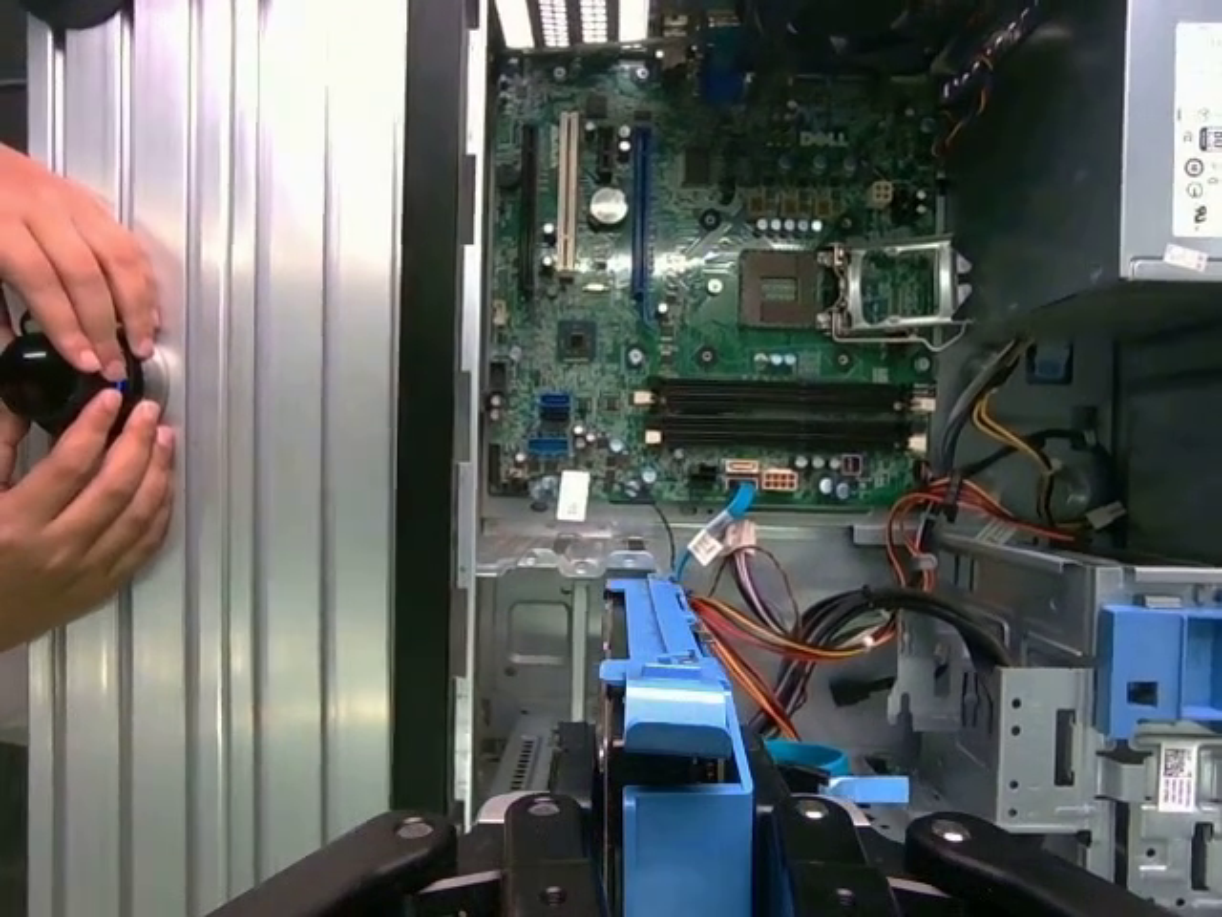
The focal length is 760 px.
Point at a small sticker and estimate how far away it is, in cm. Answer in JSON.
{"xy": [575, 482], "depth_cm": 36.0}
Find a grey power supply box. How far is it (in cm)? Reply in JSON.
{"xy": [1083, 172], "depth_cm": 29.4}
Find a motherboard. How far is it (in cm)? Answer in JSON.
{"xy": [722, 310], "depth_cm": 41.4}
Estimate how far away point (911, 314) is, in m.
0.411
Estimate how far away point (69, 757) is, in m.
0.436
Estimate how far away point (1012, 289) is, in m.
0.347
